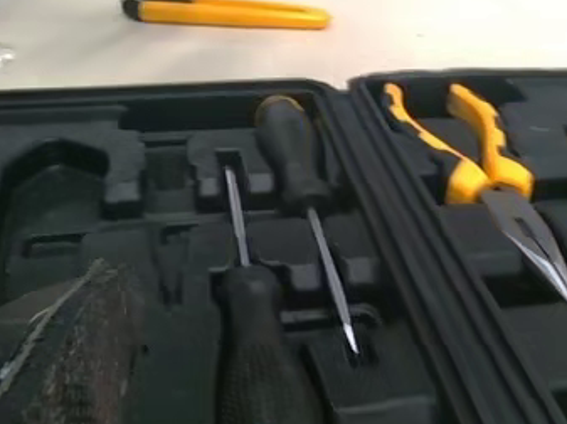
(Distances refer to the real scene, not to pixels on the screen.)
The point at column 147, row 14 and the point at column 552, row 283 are 35.9 cm apart.
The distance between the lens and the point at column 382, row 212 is 23.5 cm.
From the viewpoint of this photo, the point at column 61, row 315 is 7.7 cm away.
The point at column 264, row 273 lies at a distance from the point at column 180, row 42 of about 27.6 cm.
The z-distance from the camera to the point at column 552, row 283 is 20.8 cm.
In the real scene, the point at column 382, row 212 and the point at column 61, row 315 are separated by 17.0 cm, point to point.
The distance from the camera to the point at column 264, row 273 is 21.3 cm.
